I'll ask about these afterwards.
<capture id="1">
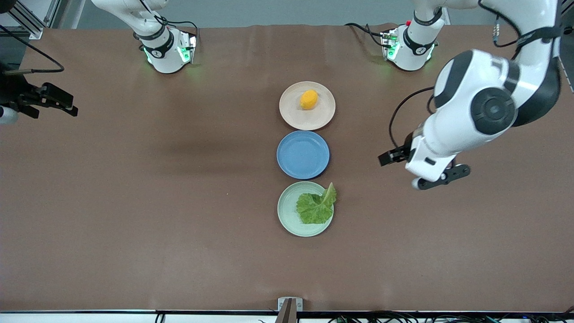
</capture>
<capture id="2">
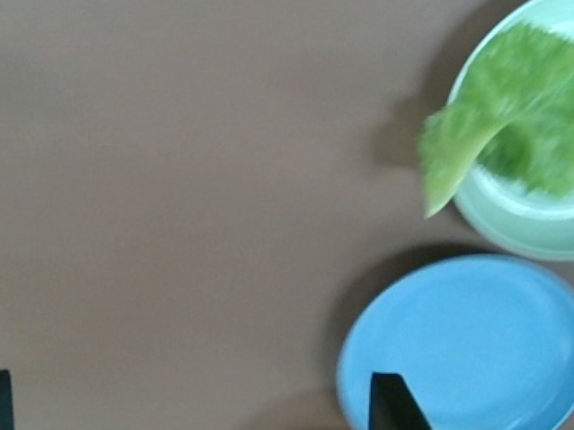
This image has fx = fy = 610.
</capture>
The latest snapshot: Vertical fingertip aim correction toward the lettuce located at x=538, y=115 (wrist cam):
Up.
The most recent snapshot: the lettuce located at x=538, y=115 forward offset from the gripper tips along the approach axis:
0.26 meters.
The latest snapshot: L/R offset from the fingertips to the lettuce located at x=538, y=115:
0.22 meters to the right.
